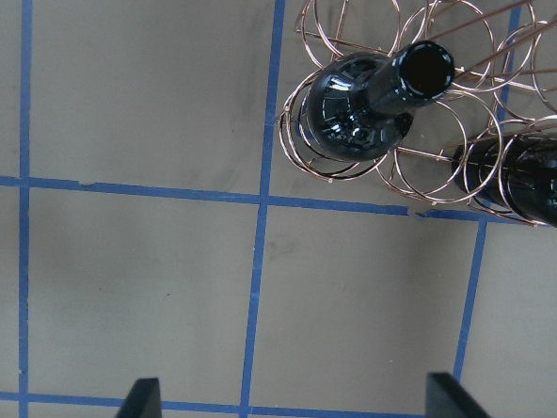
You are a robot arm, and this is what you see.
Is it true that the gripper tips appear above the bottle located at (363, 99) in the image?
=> no
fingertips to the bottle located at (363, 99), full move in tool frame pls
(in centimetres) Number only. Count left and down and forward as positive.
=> (-4.9, -12.2, 10.4)
